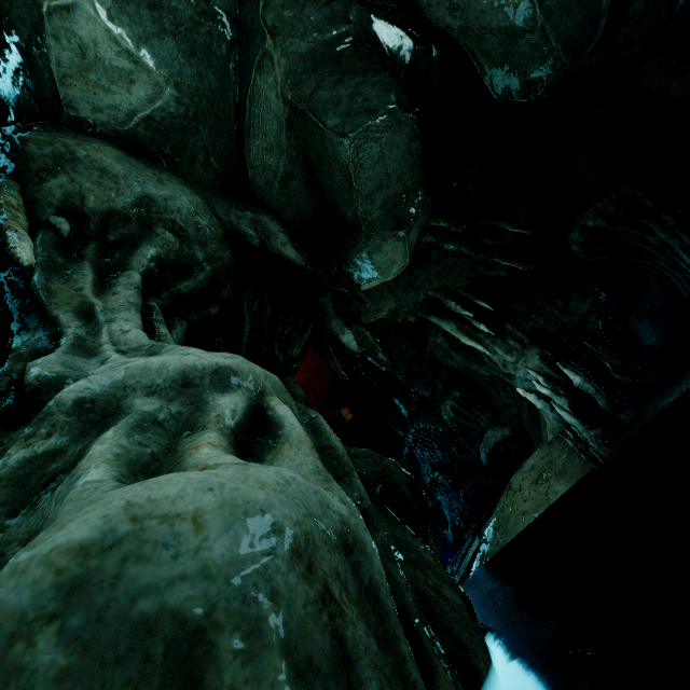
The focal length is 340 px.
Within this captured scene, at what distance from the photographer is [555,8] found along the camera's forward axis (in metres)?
3.35

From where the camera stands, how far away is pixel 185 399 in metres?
1.62

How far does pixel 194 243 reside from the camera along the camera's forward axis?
141 inches

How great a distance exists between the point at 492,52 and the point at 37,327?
547 cm

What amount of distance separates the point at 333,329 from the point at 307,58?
3323 mm

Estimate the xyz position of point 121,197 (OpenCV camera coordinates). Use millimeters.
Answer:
(-1993, -1311, 3074)

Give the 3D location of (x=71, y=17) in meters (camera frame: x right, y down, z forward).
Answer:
(-2.22, -2.65, 2.80)

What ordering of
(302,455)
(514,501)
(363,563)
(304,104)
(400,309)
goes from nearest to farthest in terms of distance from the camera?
(363,563), (302,455), (304,104), (514,501), (400,309)

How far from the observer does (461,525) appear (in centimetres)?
1314

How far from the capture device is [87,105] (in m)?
3.17

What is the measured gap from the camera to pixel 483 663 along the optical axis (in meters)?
1.74

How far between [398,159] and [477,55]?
1431 mm

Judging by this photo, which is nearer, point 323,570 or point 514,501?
point 323,570

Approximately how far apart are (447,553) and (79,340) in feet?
153

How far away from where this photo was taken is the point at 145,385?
1.57 metres

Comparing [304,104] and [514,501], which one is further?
[514,501]

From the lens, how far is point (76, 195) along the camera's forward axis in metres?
2.92

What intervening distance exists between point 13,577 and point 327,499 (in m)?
0.84

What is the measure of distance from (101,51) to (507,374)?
917 cm

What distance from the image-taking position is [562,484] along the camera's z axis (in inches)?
246

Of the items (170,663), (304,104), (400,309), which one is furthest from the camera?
(400,309)

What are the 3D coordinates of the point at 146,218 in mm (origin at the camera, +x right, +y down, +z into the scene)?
(-1888, -1203, 3275)

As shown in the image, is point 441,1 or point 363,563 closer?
point 363,563
